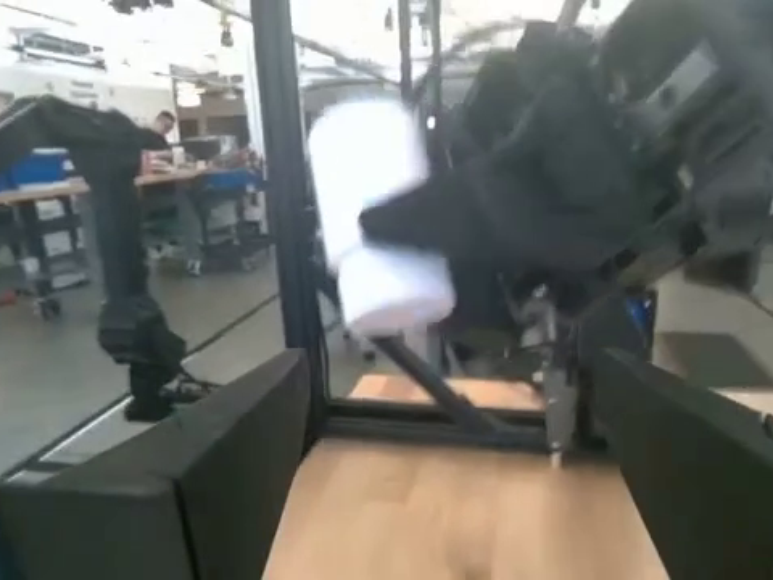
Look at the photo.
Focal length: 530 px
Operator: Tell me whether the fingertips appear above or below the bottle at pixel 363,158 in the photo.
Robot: below
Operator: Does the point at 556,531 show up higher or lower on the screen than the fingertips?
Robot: lower
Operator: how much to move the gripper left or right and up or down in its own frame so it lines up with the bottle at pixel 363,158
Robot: left: 0.027m, up: 0.035m
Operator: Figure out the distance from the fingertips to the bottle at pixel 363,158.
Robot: 0.096m
